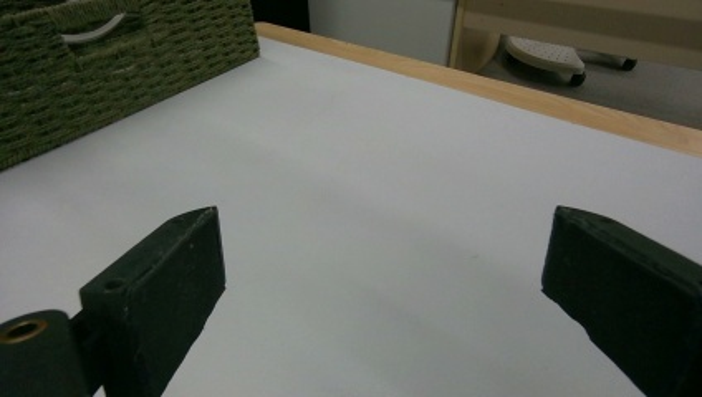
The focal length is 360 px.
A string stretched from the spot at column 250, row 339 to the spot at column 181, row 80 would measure 0.37 m.
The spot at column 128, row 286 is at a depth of 0.06 m.
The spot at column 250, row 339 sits 0.22 m from the camera.
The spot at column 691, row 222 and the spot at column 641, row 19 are 1.16 m apart.
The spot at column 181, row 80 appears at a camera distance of 0.45 m.
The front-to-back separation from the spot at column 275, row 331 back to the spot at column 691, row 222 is 0.05 m.
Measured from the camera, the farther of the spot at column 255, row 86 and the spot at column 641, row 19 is the spot at column 641, row 19.
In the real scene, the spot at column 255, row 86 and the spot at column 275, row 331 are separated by 0.34 m, point to point.
